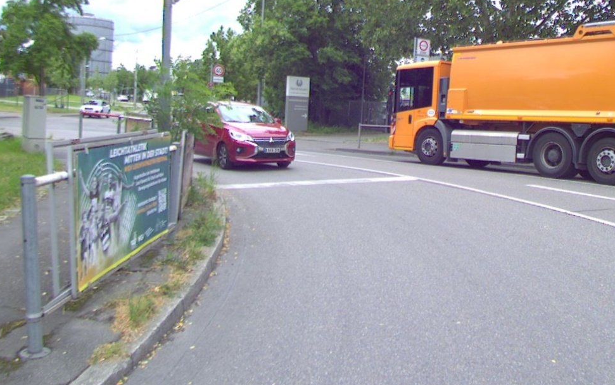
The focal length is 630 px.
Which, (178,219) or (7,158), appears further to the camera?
(7,158)

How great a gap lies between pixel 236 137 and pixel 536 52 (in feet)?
24.0

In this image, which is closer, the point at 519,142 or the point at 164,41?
the point at 164,41

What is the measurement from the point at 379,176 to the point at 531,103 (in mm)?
4628

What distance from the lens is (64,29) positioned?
191 ft

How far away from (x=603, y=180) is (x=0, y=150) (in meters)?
12.3

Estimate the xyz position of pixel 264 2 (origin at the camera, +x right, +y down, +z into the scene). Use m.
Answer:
(-2.53, -10.78, 36.46)

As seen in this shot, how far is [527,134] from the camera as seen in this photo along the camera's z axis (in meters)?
14.6

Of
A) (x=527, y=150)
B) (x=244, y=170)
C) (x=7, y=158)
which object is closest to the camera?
(x=7, y=158)

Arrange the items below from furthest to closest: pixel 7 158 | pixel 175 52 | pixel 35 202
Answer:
pixel 7 158, pixel 175 52, pixel 35 202

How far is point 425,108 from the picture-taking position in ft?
56.9

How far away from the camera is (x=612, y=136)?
12898mm

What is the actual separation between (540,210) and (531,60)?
270 inches

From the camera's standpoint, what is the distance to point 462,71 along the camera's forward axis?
53.4 ft

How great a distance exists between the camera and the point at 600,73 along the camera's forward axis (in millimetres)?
13113

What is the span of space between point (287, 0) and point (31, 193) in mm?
33127

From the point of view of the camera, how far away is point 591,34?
13.3 metres

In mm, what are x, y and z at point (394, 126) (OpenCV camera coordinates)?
(2575, -1852, 18187)

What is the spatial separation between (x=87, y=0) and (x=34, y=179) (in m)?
61.9

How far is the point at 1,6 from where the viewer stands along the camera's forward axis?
195 ft

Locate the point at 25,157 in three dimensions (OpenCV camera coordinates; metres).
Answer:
(-4.93, -0.62, 11.41)

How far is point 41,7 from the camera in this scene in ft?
186

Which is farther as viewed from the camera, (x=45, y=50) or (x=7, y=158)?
(x=45, y=50)
